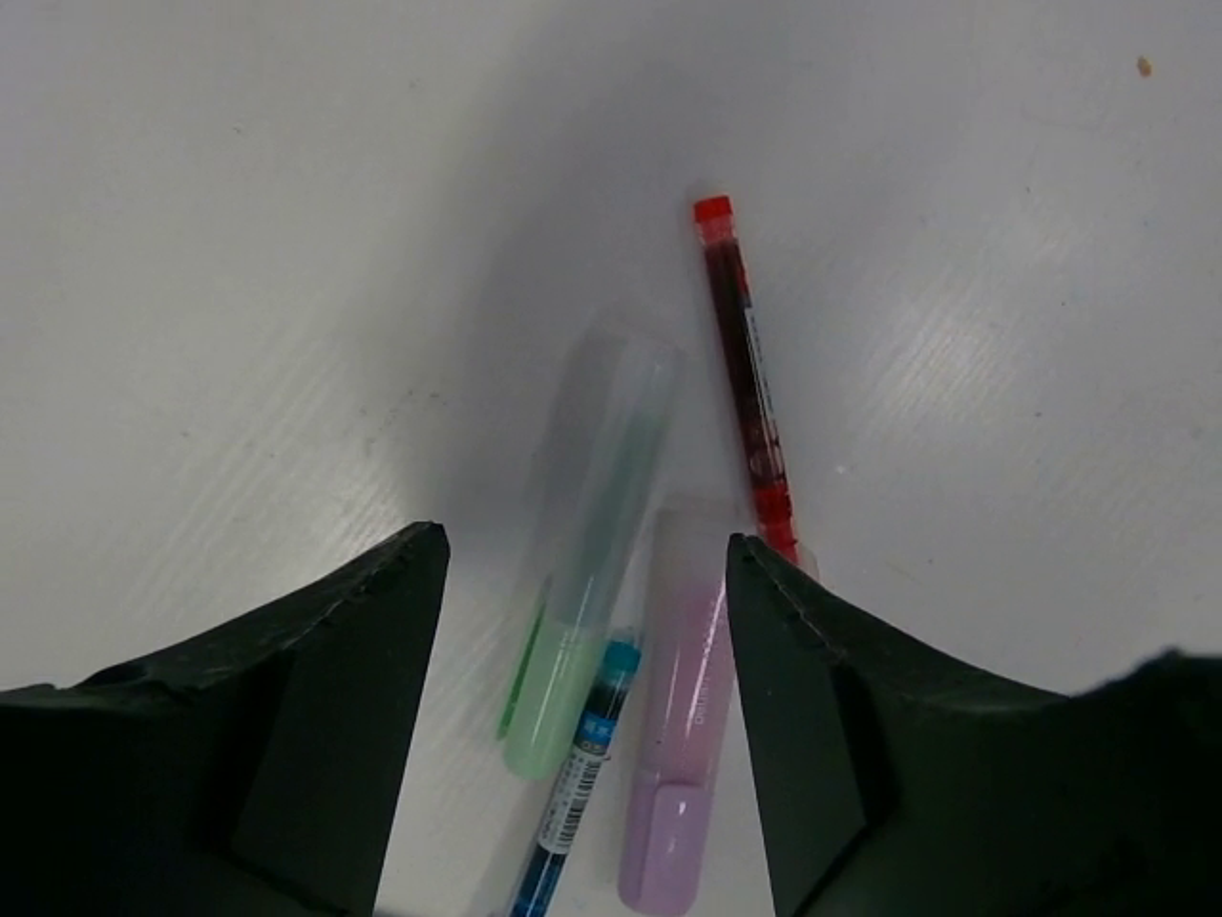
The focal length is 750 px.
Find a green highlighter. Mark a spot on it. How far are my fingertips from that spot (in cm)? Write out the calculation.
Where the fingertips would meet: pixel (580, 549), depth ~ 14.9 cm
Green highlighter: pixel (566, 640), depth ~ 20.2 cm
Ahead = object depth - fingertip depth = 20.2 - 14.9 = 5.3 cm
Right of the fingertips ~ -0.6 cm
Down from the fingertips ~ 3.1 cm
Total distance = sqrt(ahead**2 + right**2 + down**2) = sqrt(5.3**2 + (-0.6)**2 + 3.1**2) = 6.2 cm
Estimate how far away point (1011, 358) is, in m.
0.208
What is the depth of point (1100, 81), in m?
0.197
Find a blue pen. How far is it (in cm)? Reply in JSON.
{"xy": [575, 784], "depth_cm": 20.6}
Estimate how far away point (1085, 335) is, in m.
0.209
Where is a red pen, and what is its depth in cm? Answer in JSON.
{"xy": [715, 214], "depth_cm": 18.7}
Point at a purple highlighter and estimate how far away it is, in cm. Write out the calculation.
Pixel: (690, 658)
Opposite edges: (646, 708), (725, 716)
Apparent size = sqrt((725 - 646)**2 + (716 - 708)**2) = 79 px
True size ~ 2.4 cm
Depth = focal length * true size / apparent size = 750 * 2.4 / 79 = 22.8 cm
